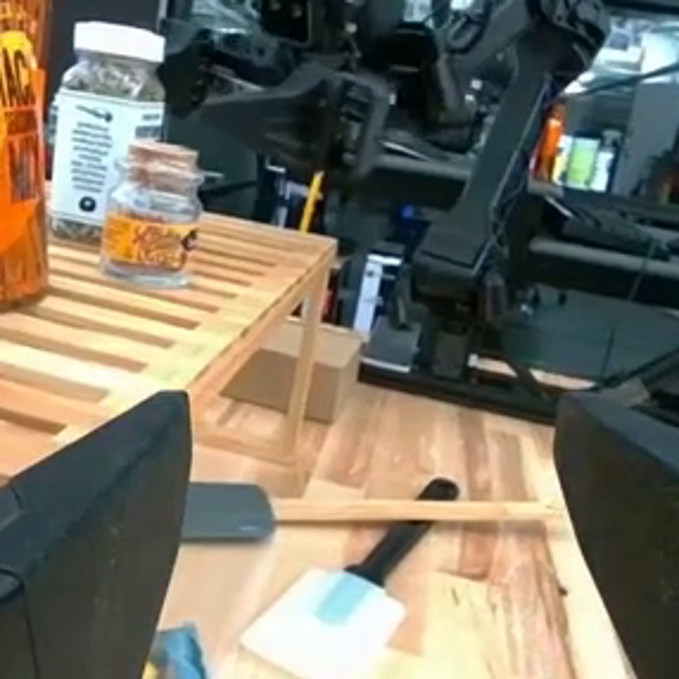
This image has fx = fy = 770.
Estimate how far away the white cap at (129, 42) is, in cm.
36.8
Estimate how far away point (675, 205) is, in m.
3.330
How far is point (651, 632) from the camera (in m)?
0.082
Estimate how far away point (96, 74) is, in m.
0.370
